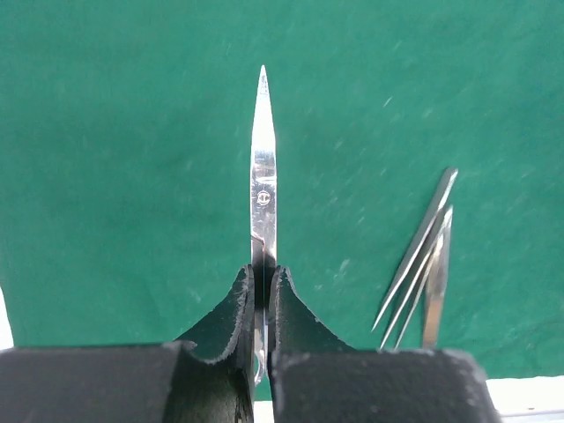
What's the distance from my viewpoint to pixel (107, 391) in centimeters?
3.1 cm.
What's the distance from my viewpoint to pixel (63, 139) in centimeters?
19.5 cm.
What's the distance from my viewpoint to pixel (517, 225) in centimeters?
25.8 cm.
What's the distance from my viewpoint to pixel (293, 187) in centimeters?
22.3 cm.
